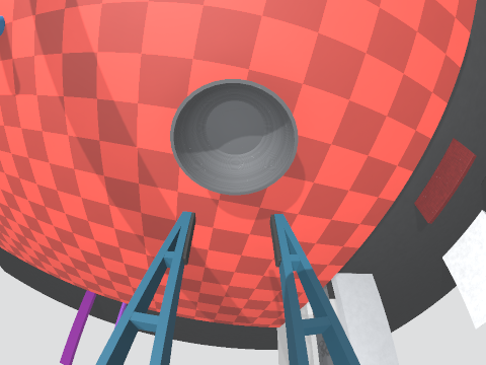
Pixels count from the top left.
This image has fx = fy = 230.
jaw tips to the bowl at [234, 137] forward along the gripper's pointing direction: 11 cm
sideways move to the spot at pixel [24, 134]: 29 cm to the left
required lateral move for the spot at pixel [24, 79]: left
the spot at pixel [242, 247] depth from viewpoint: 30 cm
